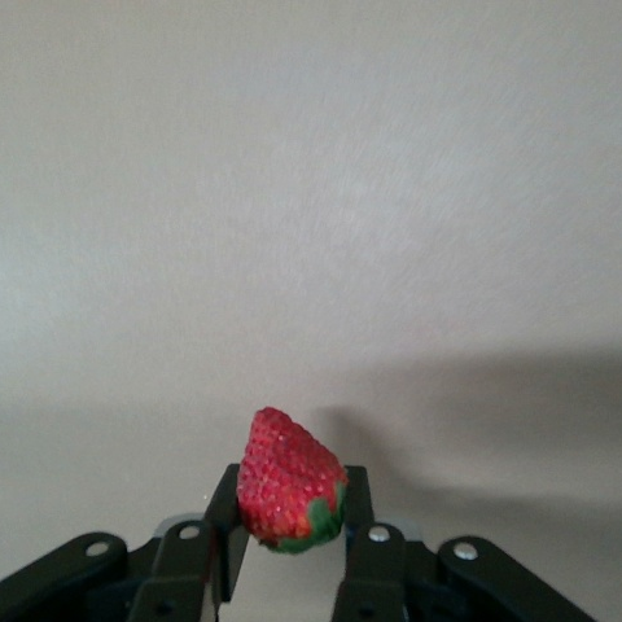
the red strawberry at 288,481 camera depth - 5.2 in.
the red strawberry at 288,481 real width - 1.2 in.
